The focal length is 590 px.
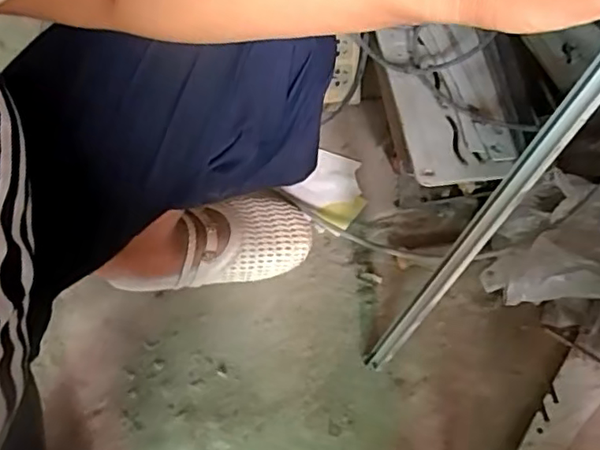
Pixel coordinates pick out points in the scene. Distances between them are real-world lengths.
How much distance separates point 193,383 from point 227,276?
121mm

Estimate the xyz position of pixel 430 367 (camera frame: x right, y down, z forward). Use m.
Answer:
(0.143, 0.154, 0.660)

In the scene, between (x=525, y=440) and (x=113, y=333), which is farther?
(x=113, y=333)

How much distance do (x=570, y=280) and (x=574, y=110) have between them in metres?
0.282

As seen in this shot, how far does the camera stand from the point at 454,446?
0.619 meters

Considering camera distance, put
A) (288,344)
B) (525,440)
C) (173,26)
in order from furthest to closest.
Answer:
(288,344)
(525,440)
(173,26)

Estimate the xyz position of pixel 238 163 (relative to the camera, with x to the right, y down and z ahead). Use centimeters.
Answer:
(-4.2, -4.3, 41.2)

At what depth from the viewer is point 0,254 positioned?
0.927ft

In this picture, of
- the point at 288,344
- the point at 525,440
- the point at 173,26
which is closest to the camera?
the point at 173,26

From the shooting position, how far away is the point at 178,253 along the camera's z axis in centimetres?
65.1

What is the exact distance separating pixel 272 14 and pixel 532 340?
51.4cm

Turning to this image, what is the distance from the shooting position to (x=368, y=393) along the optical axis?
654 mm

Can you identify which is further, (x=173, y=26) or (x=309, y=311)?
(x=309, y=311)

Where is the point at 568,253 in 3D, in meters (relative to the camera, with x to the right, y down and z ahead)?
(0.276, 0.029, 0.603)

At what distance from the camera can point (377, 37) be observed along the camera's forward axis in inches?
28.83

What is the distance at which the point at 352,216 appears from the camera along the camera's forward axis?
750mm

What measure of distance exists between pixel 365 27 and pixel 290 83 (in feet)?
0.365

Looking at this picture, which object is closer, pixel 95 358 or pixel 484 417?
pixel 484 417

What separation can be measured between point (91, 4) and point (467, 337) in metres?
0.524

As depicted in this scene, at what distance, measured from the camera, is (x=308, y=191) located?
2.511ft

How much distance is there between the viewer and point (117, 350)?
0.710m

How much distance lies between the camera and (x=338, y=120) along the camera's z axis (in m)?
0.789

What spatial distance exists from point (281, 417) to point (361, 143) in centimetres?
35.2
